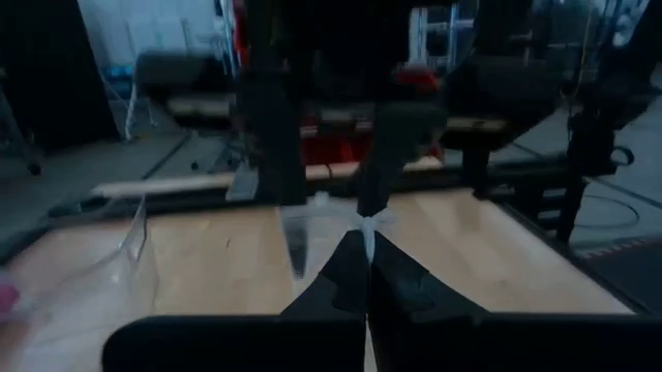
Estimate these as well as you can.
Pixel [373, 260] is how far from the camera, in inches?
Looks like 3.2 in.
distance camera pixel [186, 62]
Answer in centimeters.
Around 14.4 cm.
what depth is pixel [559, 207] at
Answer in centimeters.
Maybe 63.8 cm.
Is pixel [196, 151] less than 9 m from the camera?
yes
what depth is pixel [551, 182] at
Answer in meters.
About 0.618 m from the camera.
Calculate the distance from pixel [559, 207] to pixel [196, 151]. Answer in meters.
I'd say 3.575 m.
